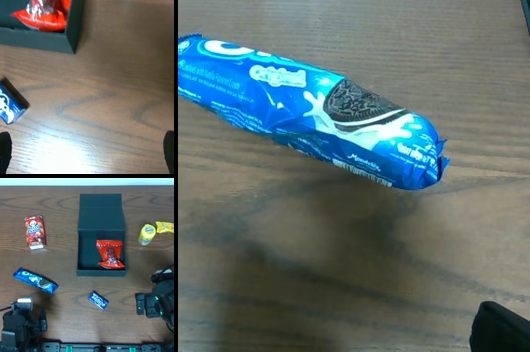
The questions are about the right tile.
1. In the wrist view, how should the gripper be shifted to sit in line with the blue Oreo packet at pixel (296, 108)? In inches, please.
I'd say 0.2 in to the left and 1.2 in up.
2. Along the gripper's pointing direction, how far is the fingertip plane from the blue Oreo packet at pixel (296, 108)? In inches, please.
Roughly 4.9 in.
